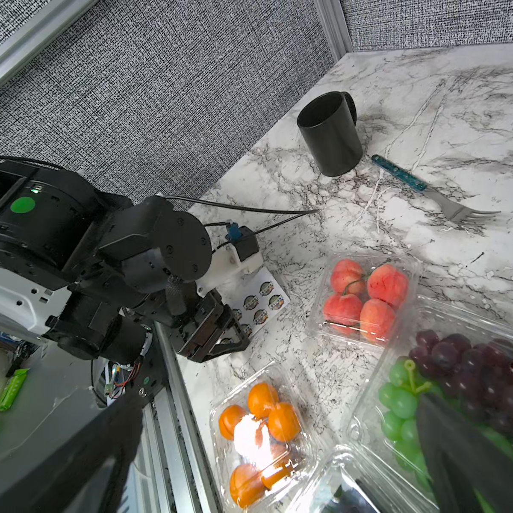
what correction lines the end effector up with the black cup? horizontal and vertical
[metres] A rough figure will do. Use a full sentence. Aligning the claw with the black cup in the gripper's own frame takes 0.08 metres to the right and 0.01 metres up.
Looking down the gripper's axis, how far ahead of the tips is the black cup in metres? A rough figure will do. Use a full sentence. Projected onto the approach axis, the distance from the fingertips to the black cup comes to 0.42 metres.
